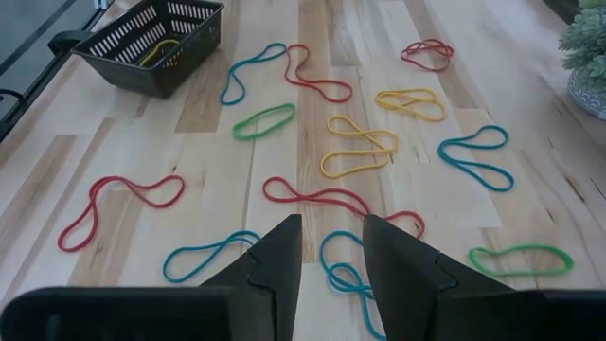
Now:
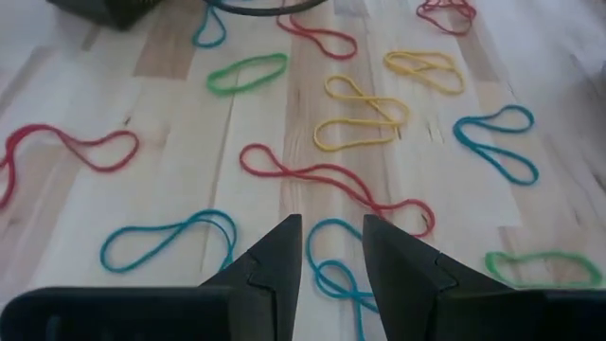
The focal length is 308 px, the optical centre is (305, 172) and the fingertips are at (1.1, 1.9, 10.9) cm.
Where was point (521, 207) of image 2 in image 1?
[499, 210]
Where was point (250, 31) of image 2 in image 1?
[264, 88]
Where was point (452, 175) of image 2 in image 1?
[438, 189]
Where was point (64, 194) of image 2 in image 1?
[133, 227]
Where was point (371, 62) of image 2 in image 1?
[365, 102]
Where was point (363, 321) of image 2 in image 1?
[369, 311]
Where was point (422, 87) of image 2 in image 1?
[409, 118]
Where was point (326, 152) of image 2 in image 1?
[331, 179]
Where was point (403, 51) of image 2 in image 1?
[391, 90]
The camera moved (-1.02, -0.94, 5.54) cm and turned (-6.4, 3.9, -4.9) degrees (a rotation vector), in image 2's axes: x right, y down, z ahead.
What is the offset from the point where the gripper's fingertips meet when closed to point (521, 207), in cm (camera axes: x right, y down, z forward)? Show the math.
In image 1: (499, 210)
Lens distortion: small
Without the rotation = (499, 210) rotated by (6.4, -3.9, 4.9) degrees = (467, 189)
Disparity in x = 467 - 521 = -54 px
Pixels from centre = 467 - 305 = 162 px
Depth = (focal length * move right - pixels from centre * move ahead) / disparity = (308 * (-1.02) - 162 * 5.54) / (-54) = (-314.16 - 897.48) / (-54) = -1211.64 / (-54) = 22.4 cm
Right of the camera ≈ 15.9 cm
Down from the camera ≈ 2.6 cm
From the fingertips = (right, down, depth) - fingertips = (15.9, 2.6, 22.4) - (1.1, 1.9, 10.9) = (14.8, 0.7, 11.5) cm
If I closed now, would that point be between the fingertips? no
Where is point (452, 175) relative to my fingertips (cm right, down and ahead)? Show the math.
In image 1: (438, 189)
Lens distortion: small
Without the rotation = (438, 189) rotated by (6.4, -3.9, 4.9) degrees = (413, 165)
Disparity in x = 413 - 452 = -39 px
Pixels from centre = 413 - 305 = 108 px
Depth = (focal length * move right - pixels from centre * move ahead) / disparity = (308 * (-1.02) - 108 * 5.54) / (-39) = (-314.16 - 598.32) / (-39) = -912.48 / (-39) = 23.4 cm
Right of the camera = (x - centre x) * depth / focal length = (452 - 305) * 23.4 / 308 = 11.2 cm
Down from the camera = (y - centre y) * depth / focal length = (175 - 172) * 23.4 / 308 = 0.2 cm
From the fingertips = (right, down, depth) - fingertips = (11.2, 0.2, 23.4) - (1.1, 1.9, 10.9) = (10.1, -1.7, 12.5) cm
If I closed now, would that point be between the fingertips? no
